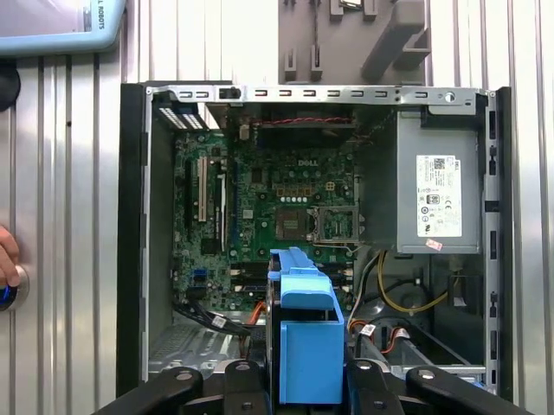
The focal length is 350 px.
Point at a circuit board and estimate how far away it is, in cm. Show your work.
Position in the image: (248, 201)
Opposite edges: (174, 220), (358, 222)
Apparent span = √((358 − 174)² + (222 − 220)²) = 184 px
Actual span ≈ 24.4 cm
Depth = focal length × actual span / apparent span = 350 × 24.4 / 184 = 46.4 cm
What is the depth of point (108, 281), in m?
0.483
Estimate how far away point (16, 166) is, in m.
0.487
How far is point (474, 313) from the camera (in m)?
0.322
